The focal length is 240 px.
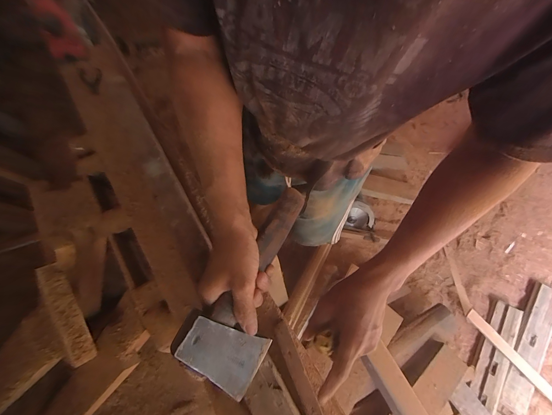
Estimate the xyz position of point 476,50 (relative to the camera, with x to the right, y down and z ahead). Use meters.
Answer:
(0.152, -0.119, 0.183)

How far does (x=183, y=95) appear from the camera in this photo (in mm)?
286

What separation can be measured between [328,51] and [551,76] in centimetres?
17.7

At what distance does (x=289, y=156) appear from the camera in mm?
448

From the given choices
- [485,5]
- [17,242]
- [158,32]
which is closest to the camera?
[485,5]

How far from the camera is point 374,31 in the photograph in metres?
0.181

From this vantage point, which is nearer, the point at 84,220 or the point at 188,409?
the point at 84,220

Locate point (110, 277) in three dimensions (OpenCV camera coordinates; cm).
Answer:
(-63.9, 26.9, 92.8)

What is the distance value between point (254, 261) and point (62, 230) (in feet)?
1.607

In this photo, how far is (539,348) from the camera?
1.019m

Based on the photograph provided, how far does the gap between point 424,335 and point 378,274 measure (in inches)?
33.97

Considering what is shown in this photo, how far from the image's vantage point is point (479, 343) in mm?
1047

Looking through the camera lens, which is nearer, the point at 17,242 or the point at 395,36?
the point at 395,36

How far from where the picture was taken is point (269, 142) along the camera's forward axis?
450mm

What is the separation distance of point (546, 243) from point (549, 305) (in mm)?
342

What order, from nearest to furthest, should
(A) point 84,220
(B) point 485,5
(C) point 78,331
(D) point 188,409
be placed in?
1. (B) point 485,5
2. (C) point 78,331
3. (A) point 84,220
4. (D) point 188,409

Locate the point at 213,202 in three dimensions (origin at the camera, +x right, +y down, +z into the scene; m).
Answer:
(-0.076, -0.006, 0.295)

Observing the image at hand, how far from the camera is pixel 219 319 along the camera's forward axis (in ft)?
0.956

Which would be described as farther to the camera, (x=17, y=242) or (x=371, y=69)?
(x=17, y=242)

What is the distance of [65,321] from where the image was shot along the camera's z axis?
1.432 feet

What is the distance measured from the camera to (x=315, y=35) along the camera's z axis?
7.70 inches

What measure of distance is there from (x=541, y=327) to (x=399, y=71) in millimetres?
1492

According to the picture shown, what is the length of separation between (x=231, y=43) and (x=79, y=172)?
20.92 inches
